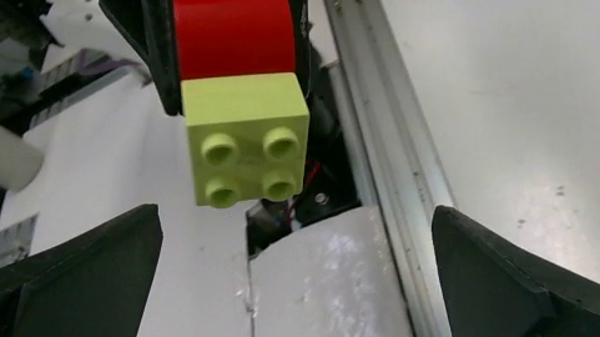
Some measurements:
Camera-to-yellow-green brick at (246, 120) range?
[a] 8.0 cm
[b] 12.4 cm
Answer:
b
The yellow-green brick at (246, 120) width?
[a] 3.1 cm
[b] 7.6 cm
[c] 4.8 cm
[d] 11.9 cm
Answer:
a
